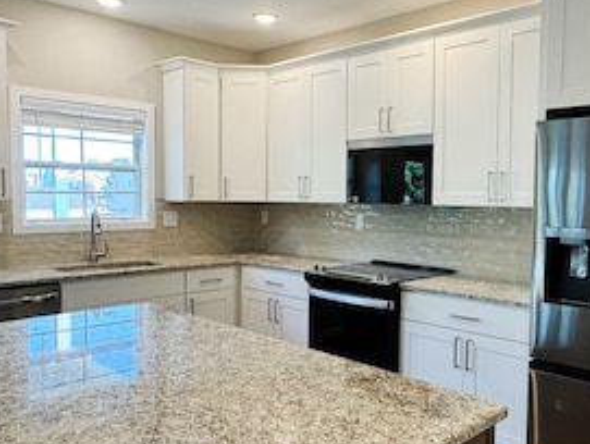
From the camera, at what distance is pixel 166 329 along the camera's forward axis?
2130 millimetres

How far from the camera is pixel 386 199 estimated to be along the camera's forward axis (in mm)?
3703

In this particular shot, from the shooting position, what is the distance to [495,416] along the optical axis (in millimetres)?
1254

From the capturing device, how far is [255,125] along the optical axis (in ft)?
15.3

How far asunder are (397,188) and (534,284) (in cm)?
140

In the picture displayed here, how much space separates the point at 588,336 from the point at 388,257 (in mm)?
2034

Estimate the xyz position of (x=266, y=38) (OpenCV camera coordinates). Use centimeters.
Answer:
(-18, -151, 478)

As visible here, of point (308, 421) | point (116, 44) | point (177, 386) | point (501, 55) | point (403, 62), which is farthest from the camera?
point (116, 44)

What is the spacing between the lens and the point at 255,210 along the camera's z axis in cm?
526

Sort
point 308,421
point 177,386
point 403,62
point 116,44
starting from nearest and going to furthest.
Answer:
1. point 308,421
2. point 177,386
3. point 403,62
4. point 116,44

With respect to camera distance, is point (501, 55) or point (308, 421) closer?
point (308, 421)

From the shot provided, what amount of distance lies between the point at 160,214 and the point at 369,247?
5.48ft

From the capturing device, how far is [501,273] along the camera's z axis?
3.39m

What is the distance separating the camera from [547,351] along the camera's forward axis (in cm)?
234

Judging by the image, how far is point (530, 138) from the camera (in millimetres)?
2937

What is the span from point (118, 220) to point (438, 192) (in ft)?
8.03

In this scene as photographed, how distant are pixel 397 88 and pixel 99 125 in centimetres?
221

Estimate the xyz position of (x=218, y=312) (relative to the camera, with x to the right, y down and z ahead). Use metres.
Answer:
(-0.53, 0.69, 4.46)

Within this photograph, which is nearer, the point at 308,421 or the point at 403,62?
the point at 308,421

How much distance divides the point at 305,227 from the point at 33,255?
1.97 meters

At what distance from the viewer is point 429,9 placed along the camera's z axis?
383cm

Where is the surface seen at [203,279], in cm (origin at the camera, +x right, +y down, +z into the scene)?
(-63, 43, 435)

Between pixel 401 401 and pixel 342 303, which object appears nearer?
pixel 401 401
